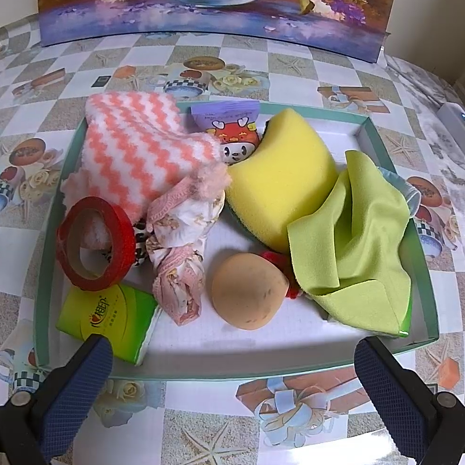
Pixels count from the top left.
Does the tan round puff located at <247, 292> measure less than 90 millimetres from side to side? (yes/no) Yes.
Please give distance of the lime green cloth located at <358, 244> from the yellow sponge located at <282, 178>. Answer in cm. Looks like 6.6 centimetres.
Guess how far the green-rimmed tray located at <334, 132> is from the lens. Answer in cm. The depth is 28.3 centimetres.
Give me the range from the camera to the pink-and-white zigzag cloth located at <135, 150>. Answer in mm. I'd estimate 178 millimetres.
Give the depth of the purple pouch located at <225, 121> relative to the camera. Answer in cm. It's roughly 21.9 centimetres from the lens.
